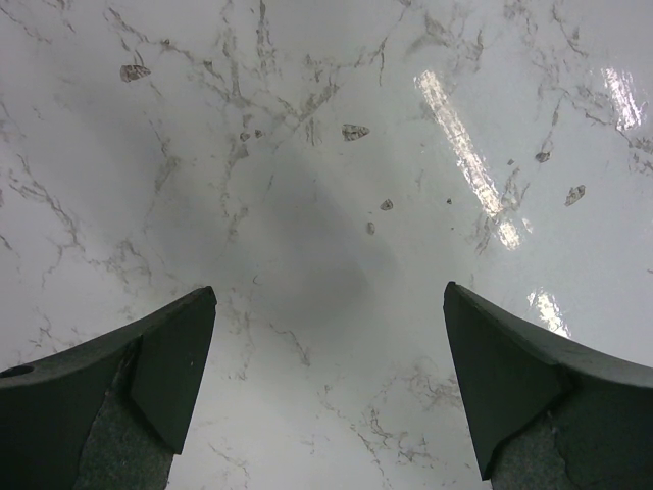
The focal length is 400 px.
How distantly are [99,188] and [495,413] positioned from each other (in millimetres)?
160

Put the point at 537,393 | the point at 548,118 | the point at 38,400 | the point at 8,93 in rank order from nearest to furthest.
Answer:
the point at 38,400
the point at 537,393
the point at 8,93
the point at 548,118

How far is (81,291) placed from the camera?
0.558 ft

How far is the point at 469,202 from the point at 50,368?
15.7 centimetres

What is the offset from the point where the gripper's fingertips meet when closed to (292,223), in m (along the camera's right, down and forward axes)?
(-0.015, -0.028, 0.021)

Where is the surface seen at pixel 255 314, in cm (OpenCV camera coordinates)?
(-3.5, 3.1, 18.2)

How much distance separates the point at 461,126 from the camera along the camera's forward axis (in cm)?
16.4

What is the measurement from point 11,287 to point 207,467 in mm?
126

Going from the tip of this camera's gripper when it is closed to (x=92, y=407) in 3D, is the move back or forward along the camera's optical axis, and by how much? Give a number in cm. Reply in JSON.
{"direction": "back", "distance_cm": 7.5}

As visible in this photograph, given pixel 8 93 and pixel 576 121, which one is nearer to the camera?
pixel 8 93

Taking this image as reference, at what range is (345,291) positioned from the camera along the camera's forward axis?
0.597 feet

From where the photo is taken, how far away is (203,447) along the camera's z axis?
0.662 feet

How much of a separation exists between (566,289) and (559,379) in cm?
13.9

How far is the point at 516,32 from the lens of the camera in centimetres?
15.5

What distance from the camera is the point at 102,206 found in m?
0.16

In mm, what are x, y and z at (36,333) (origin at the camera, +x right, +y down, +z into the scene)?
(-130, 38, 174)

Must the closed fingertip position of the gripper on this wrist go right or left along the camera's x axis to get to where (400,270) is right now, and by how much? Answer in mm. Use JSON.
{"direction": "right", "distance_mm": 32}

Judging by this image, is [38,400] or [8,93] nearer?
[38,400]

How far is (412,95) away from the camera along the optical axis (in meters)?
0.16

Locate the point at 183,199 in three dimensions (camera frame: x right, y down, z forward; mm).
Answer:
(-61, -19, 163)

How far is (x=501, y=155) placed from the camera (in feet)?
0.56

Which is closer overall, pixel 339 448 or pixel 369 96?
pixel 369 96

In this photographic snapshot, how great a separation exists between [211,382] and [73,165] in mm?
111

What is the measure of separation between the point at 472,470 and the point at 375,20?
233mm

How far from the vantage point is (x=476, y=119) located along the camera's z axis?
0.537 feet

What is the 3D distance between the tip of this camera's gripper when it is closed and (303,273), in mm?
31

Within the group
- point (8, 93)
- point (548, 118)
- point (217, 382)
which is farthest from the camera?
point (217, 382)
